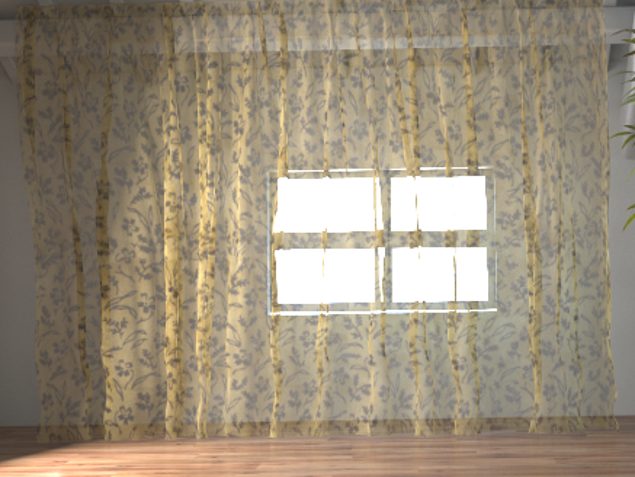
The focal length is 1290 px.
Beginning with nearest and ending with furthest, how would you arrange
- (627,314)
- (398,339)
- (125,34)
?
(627,314) < (398,339) < (125,34)

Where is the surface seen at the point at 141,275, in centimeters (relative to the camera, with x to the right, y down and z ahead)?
(-220, 46, 1677)

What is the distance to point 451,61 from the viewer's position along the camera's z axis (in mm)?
14226

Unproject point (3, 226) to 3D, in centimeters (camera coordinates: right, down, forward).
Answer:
(-203, -9, 873)

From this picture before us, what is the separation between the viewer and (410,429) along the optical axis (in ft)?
47.4

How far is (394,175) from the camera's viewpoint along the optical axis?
1477 centimetres

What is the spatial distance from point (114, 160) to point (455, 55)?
16.1 feet

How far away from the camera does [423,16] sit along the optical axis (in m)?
14.8

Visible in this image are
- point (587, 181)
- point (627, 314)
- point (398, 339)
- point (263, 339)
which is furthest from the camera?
point (263, 339)

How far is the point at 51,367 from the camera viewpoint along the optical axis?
17.3m

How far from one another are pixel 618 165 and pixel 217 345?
8.80 meters

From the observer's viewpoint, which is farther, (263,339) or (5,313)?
(263,339)

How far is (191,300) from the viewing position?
16.4 meters

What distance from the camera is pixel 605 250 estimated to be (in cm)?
1317

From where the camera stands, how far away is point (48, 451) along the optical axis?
7.39m

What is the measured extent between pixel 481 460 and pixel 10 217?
12.5ft

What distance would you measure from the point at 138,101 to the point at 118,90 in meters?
0.45

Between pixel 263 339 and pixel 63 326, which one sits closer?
pixel 263 339

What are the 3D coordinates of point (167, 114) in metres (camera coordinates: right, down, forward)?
(-1.90, -1.60, 16.79)

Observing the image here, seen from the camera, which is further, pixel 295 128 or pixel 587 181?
pixel 295 128

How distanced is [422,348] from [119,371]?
4.28 meters

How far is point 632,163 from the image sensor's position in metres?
8.21

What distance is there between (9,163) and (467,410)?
6.90 m
